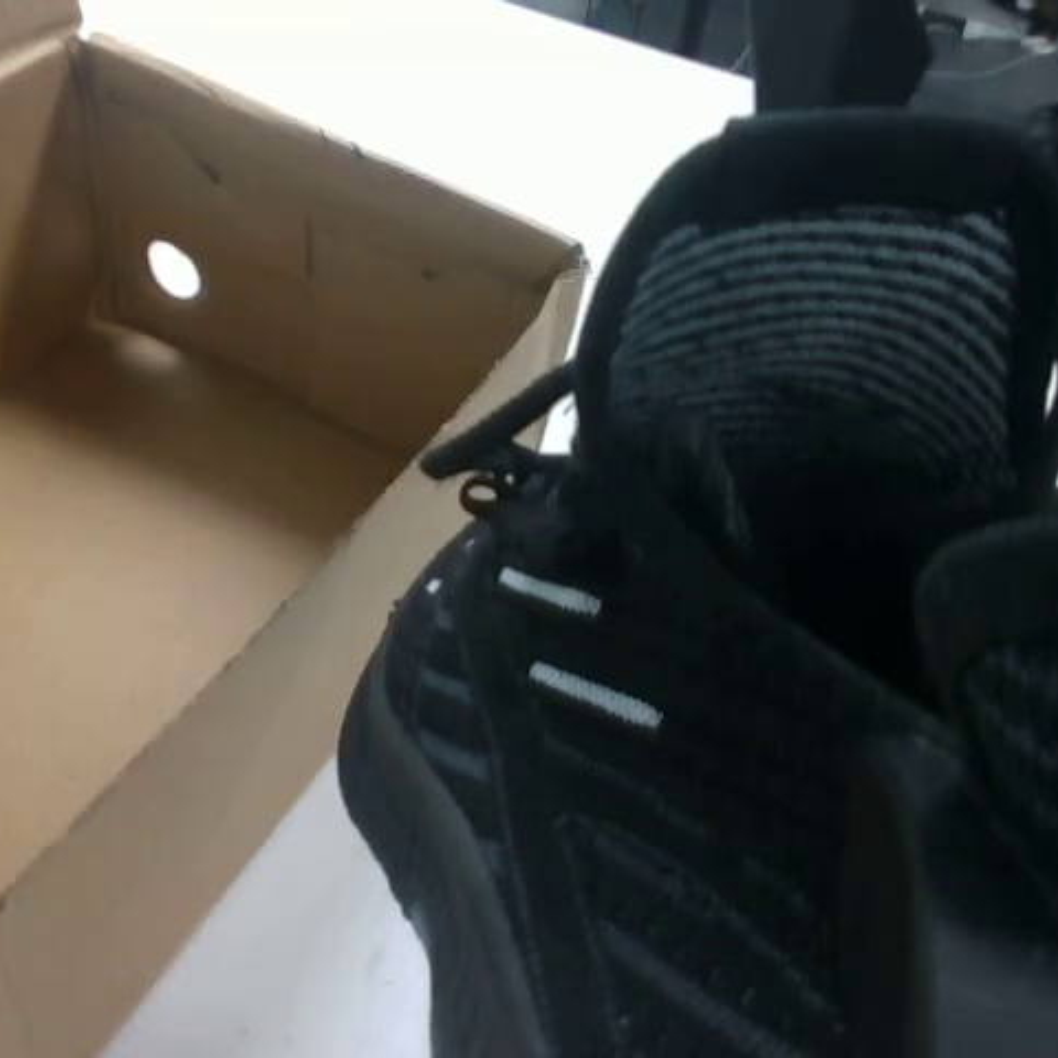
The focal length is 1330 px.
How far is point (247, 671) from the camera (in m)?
0.322
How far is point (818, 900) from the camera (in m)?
0.104
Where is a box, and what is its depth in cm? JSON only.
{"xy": [111, 519], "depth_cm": 49.3}
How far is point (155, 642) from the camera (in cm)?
45.8
